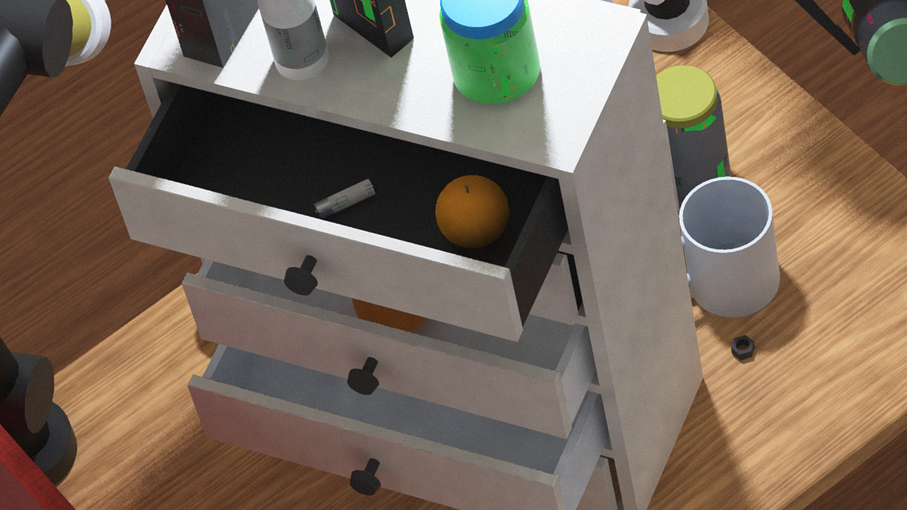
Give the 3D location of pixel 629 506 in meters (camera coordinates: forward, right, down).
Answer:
(3.345, 0.158, 0.226)

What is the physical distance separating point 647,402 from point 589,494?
4.18 inches

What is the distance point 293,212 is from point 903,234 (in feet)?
2.314

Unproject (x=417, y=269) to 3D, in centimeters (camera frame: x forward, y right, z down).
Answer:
(293.7, -2.8, 1.1)

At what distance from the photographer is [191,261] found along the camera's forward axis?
181.46 inches

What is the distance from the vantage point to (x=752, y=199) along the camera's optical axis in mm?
3452

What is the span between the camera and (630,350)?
320.0cm

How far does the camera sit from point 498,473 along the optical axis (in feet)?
10.416

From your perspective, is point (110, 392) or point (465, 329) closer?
point (465, 329)

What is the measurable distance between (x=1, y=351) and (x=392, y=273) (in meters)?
0.515

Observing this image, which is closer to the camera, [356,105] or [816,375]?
[356,105]

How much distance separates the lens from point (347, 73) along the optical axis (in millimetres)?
3018

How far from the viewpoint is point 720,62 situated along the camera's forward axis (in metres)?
3.654

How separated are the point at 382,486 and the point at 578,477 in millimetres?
180

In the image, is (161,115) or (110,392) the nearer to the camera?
(161,115)

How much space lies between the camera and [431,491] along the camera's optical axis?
3253 millimetres

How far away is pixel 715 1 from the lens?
473.0 cm
